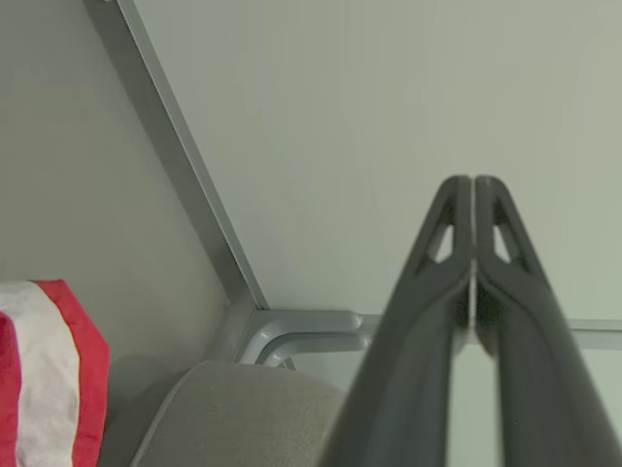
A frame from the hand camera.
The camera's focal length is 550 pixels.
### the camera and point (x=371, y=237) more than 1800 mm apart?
no

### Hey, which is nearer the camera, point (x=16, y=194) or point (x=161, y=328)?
point (x=16, y=194)

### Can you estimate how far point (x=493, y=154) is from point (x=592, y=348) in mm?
approximately 437 mm

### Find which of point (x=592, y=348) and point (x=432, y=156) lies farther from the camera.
point (x=592, y=348)

